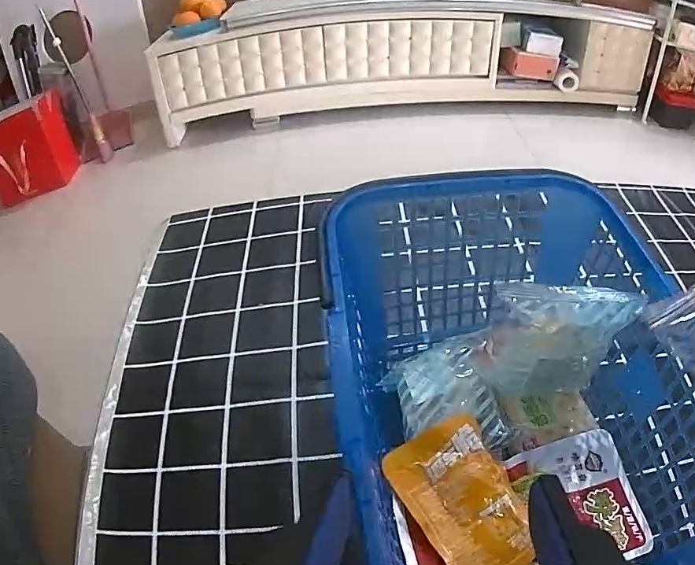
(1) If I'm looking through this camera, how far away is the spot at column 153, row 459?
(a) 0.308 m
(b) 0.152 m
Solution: (a)
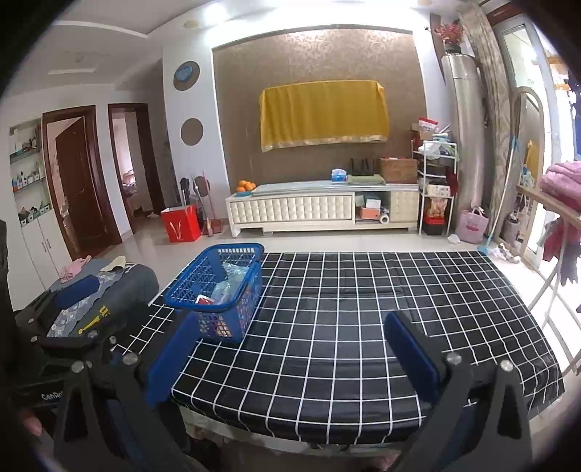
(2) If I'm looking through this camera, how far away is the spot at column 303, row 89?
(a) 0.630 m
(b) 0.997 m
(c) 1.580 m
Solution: (c)
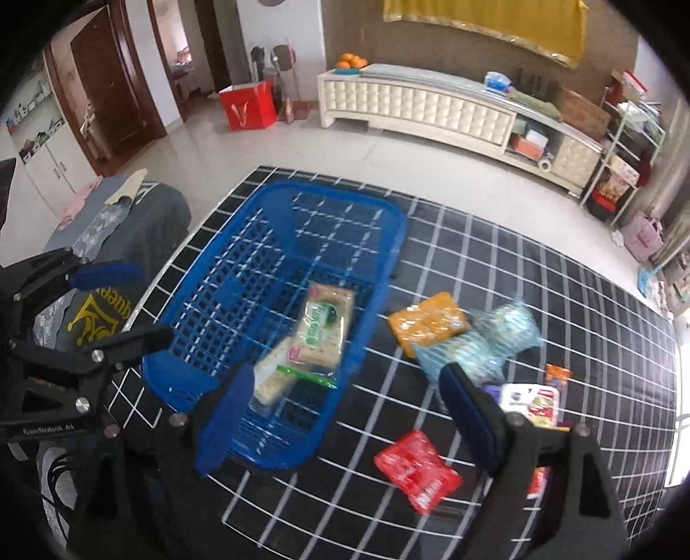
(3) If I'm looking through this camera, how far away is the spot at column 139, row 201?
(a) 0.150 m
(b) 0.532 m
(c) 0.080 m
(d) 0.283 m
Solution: (b)
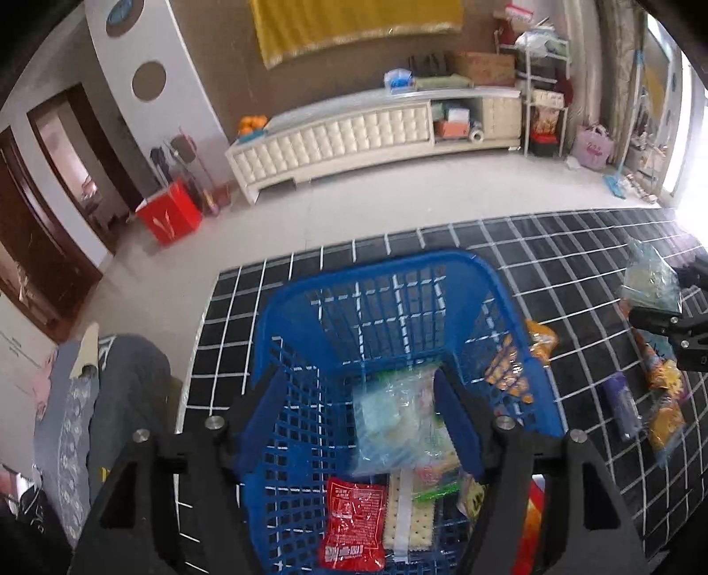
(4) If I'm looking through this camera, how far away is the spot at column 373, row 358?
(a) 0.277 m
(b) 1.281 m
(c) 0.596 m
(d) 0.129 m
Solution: (a)
